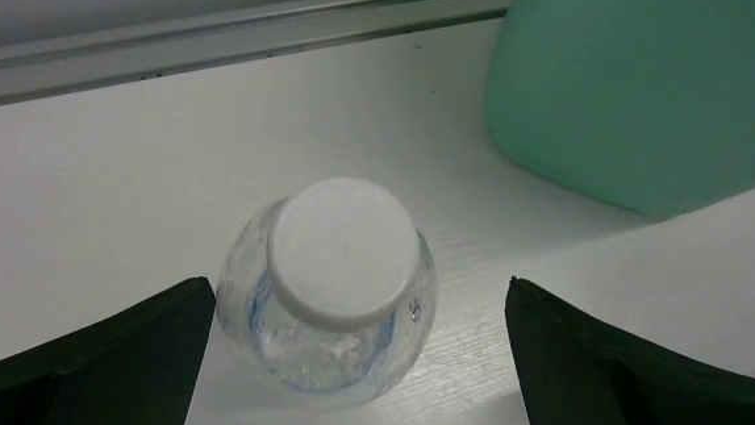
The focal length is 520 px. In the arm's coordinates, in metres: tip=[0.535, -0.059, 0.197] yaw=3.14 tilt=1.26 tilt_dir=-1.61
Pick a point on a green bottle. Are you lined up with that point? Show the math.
Green bottle: at (639, 88)
Where the gripper would land if it went straight down: (353, 292)
Gap right in the picture ≈ 0.138 m
Gap up in the picture ≈ 0.112 m
Picture right, in the arm's axes = (cos(yaw), sin(yaw)) = (cos(3.14), sin(3.14)) = (-1.000, 0.002)
Picture up, in the arm's axes = (-sin(yaw), cos(yaw)) = (-0.002, -1.000)
Move = gap right · picture right + gap up · picture up = 0.138 · (-1.000, 0.002) + 0.112 · (-0.002, -1.000) = (-0.138, -0.112) m
New position = tip + move = (0.535, -0.059) + (-0.138, -0.112) = (0.397, -0.171) m
Distance to move = √((-0.138)² + (-0.112)²) = 0.178 m
Lined up (within 0.02 m)? 0.178 ≥ 0.02, so no
